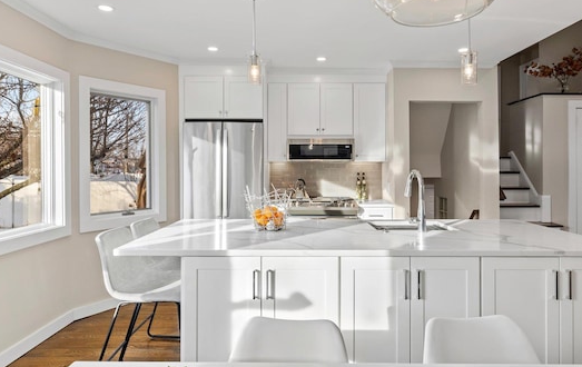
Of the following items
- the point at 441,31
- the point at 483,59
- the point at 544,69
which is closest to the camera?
the point at 441,31

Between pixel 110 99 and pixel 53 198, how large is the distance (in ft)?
3.69

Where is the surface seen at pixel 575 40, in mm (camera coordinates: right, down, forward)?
(3974, -1995, 5434)

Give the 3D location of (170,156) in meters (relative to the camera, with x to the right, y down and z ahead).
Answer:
(-1.32, -0.30, 4.46)

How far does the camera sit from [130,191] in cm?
422

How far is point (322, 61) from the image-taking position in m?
4.59

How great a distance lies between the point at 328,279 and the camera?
2.10m

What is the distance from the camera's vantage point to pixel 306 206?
4.74m

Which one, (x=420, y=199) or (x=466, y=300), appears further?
(x=420, y=199)

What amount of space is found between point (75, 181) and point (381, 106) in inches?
135

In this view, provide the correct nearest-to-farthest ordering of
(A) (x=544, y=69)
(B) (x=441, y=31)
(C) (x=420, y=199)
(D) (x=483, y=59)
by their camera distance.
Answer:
(C) (x=420, y=199)
(B) (x=441, y=31)
(D) (x=483, y=59)
(A) (x=544, y=69)

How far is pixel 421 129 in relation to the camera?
18.8 ft

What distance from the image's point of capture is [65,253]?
360 cm

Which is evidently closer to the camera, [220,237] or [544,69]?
[220,237]

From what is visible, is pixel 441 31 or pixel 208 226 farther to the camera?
pixel 441 31

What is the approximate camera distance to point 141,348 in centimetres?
300

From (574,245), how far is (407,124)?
2732 mm

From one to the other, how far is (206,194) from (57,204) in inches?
54.2

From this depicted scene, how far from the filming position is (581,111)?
16.0ft

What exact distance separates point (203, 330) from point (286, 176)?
10.9 ft

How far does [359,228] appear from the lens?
2.70 metres

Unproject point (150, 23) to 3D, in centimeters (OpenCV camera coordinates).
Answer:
(-117, -133, 337)

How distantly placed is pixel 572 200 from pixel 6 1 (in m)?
6.01
